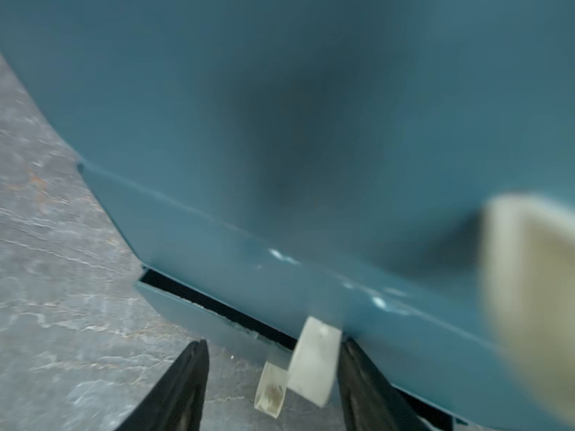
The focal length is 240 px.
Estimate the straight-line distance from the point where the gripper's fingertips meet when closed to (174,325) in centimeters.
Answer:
11.7

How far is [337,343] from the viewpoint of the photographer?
0.091m

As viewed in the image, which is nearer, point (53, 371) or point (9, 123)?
point (53, 371)

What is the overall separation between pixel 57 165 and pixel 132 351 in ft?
0.621

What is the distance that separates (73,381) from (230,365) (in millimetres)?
102

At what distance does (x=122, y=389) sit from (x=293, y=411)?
0.116 m

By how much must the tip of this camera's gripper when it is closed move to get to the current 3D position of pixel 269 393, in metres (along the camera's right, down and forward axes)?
(-0.005, 0.042, 0.039)

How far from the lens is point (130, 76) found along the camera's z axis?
42 mm

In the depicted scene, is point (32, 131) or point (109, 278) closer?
point (109, 278)

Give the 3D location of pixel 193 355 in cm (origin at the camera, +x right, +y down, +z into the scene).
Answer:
(-3.2, 4.4, 7.9)

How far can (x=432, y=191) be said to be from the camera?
0.043 m

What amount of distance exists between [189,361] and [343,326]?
2.18 inches

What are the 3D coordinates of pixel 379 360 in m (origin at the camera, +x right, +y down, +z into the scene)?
(0.038, 0.057, 0.105)

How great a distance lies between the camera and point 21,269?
0.565 ft

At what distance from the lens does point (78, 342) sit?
0.521 feet

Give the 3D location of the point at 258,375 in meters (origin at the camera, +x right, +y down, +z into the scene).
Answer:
(-0.021, 0.108, 0.174)

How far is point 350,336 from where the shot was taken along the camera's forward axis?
3.81 inches

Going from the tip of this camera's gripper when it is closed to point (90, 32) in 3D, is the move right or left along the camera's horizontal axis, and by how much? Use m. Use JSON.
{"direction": "left", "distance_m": 0.028}

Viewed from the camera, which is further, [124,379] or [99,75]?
[124,379]

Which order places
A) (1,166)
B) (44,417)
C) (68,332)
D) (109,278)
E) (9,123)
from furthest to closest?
(9,123)
(1,166)
(109,278)
(68,332)
(44,417)

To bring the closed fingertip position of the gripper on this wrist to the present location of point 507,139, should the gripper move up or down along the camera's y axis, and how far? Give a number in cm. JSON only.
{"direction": "up", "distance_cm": 6.0}

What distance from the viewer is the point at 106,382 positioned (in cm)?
15.2

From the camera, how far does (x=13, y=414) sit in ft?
0.441

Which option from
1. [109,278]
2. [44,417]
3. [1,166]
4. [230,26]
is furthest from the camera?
[1,166]

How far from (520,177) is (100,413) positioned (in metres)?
0.222

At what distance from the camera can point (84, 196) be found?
0.702ft

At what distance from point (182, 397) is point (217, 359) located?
0.391 ft
